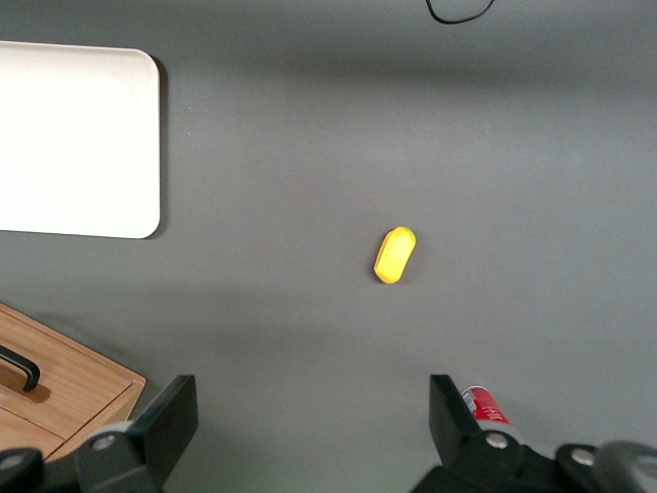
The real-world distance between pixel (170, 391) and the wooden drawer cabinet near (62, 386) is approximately 21.2 inches.
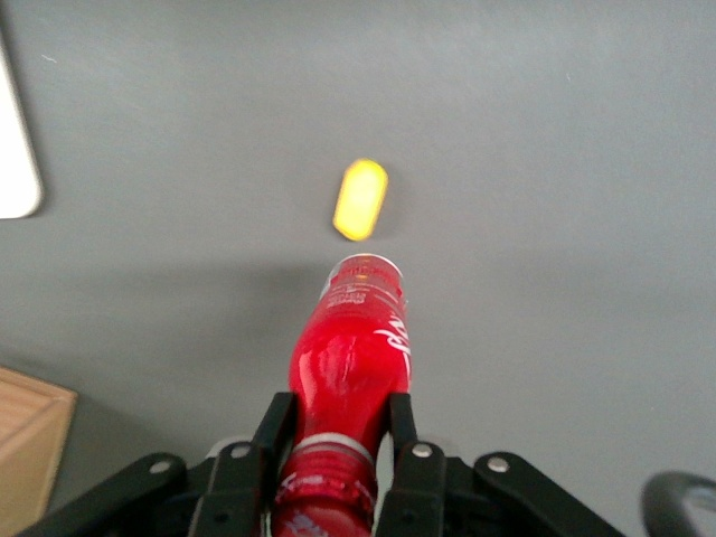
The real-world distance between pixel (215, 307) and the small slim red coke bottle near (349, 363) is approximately 15.9 inches.
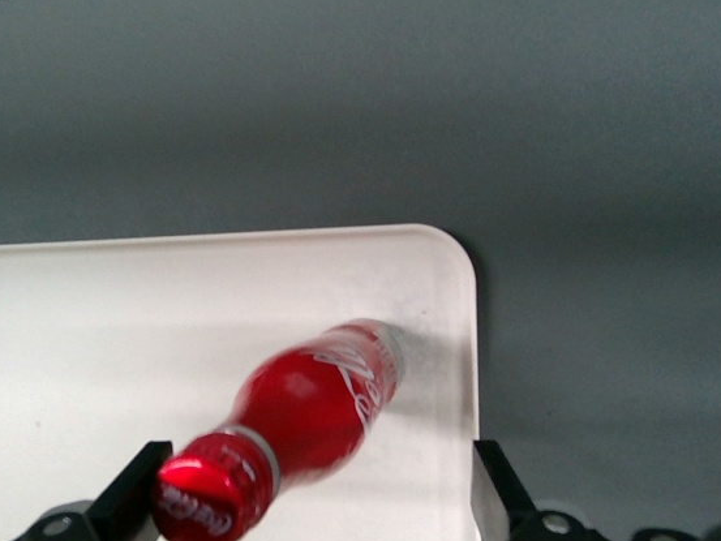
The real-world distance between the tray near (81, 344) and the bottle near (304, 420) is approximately 10.3 inches.
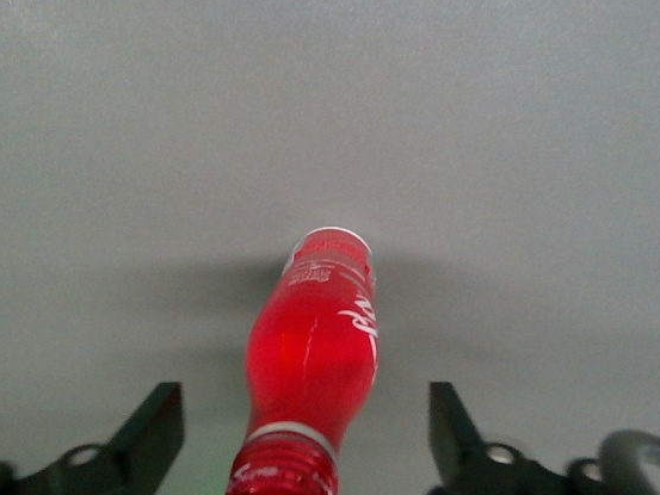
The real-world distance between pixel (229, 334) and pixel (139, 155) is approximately 5.0 inches.
